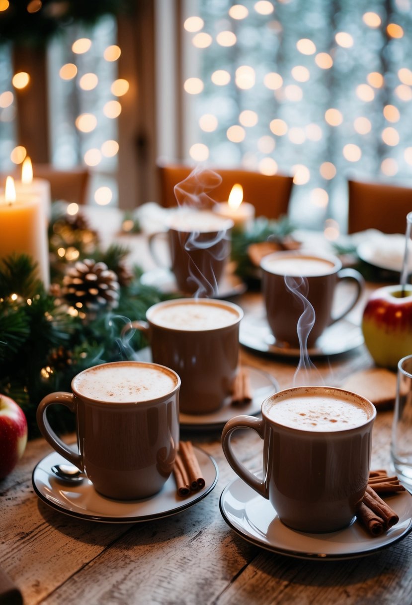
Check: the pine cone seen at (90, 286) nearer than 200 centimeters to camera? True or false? True
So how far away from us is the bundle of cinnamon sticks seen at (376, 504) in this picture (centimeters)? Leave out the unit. 75.5
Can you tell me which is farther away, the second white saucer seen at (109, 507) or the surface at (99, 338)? surface at (99, 338)
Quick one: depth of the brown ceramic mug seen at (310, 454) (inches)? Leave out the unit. 28.5
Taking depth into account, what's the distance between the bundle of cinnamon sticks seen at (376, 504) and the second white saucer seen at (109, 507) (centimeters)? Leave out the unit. 21.8
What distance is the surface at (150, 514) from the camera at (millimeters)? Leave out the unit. 763
